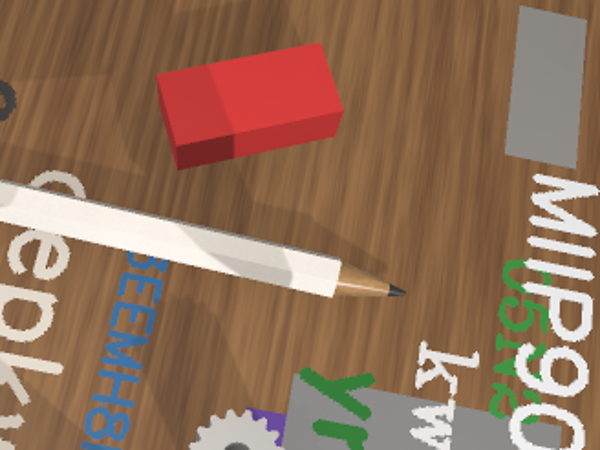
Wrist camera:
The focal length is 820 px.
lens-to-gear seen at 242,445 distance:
0.176 metres
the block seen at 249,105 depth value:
0.213 metres
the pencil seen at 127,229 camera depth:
0.200 metres
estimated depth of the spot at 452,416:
0.203 metres
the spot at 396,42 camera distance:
0.243 metres
